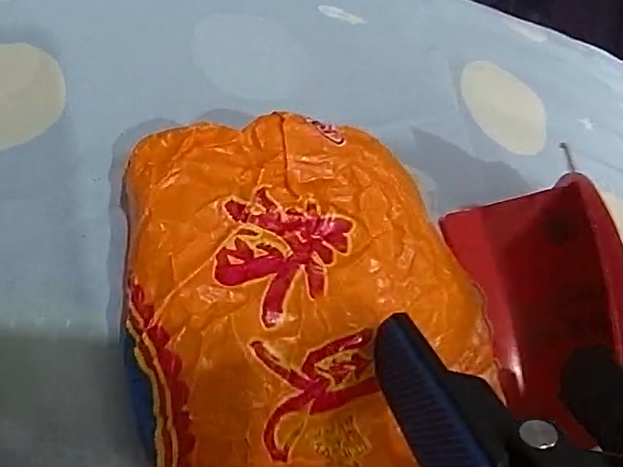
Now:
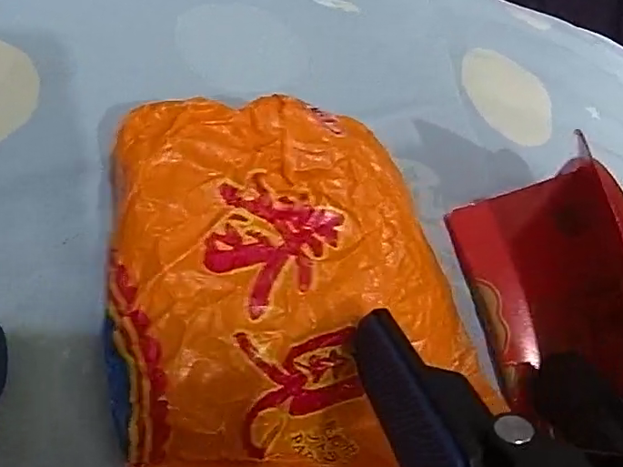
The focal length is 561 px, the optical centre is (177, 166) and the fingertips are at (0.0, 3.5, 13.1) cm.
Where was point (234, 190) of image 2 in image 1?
[241, 206]
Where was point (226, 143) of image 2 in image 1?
[229, 162]
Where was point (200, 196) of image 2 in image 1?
[209, 214]
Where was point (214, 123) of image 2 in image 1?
[217, 145]
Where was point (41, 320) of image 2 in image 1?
[68, 319]
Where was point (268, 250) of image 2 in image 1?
[278, 261]
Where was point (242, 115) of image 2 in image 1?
[244, 134]
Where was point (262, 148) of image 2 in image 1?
[265, 164]
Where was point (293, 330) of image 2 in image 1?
[309, 335]
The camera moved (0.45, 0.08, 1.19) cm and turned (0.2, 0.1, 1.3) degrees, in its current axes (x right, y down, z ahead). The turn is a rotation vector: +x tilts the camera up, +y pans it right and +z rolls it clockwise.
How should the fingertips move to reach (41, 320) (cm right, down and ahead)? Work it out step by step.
Match in image 1: (68, 319)
Lens distortion: too large to triangulate
Estimated depth ~ 12.2 cm
Right of the camera ~ -3.1 cm
Down from the camera ~ 3.5 cm
Offset = (right, down, depth) - fingertips = (-3.1, 3.5, 12.2) - (0.0, 3.5, 13.1) = (-3.1, 0.0, -0.9) cm
Between the fingers? maybe
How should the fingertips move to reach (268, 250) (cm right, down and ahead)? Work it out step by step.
Match in image 1: (278, 261)
Lens distortion: small
Without the rotation = (278, 261) rotated by (-0.2, -0.1, -1.3) degrees = (279, 261)
Shift in x = 279 - 268 = 11 px
Pixels from centre = 279 - 177 = 102 px
Depth = (focal length * move right - pixels from centre * move ahead) / shift = (561 * 0.45 - 102 * 1.19) / 11 = (252.45 - 121.38) / 11 = 131.07 / 11 = 11.9 cm
Right of the camera = (x - centre x) * depth / focal length = (268 - 177) * 11.9 / 561 = 1.9 cm
Down from the camera = (y - centre y) * depth / focal length = (250 - 166) * 11.9 / 561 = 1.8 cm
Offset = (right, down, depth) - fingertips = (1.9, 1.8, 11.9) - (0.0, 3.5, 13.1) = (1.9, -1.7, -1.2) cm
Between the fingers? no
